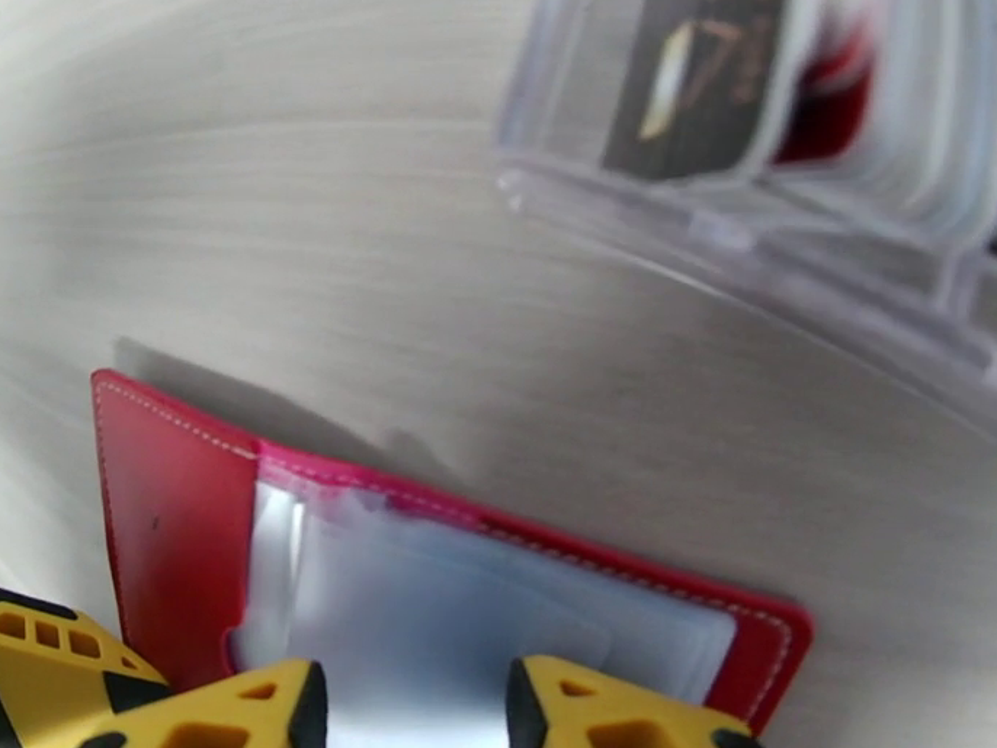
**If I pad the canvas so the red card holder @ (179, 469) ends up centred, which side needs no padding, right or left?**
right

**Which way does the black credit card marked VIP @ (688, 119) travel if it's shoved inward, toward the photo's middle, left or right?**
left

